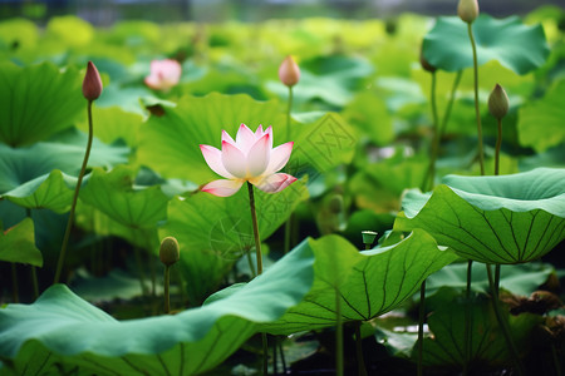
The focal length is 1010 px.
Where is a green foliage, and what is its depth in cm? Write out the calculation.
Position in the image: (360, 281)
Opposite edges: (263, 326), (448, 251)
Apparent span = √((448 − 263)² + (326 − 251)²) = 200 px
Physical span ≈ 40.3 cm
Depth = focal length × physical span ÷ apparent span = 1010 × 40.3 ÷ 200 = 203.5 cm
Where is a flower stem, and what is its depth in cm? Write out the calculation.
Position in the image: (74, 197)
Opposite edges: (57, 282), (92, 100)
Apparent span = √((92 − 57)² + (282 − 100)²) = 185 px
Physical span ≈ 43.0 cm
Depth = focal length × physical span ÷ apparent span = 1010 × 43.0 ÷ 185 = 234.8 cm
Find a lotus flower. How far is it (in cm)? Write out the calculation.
Position in the image: (247, 162)
Opposite edges: (210, 166), (289, 157)
Apparent span = √((289 − 210)² + (166 − 157)²) = 80 px
Physical span ≈ 16.3 cm
Depth = focal length × physical span ÷ apparent span = 1010 × 16.3 ÷ 80 = 205.8 cm
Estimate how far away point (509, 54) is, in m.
2.83
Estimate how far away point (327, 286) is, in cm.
193.9
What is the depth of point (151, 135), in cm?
267.3
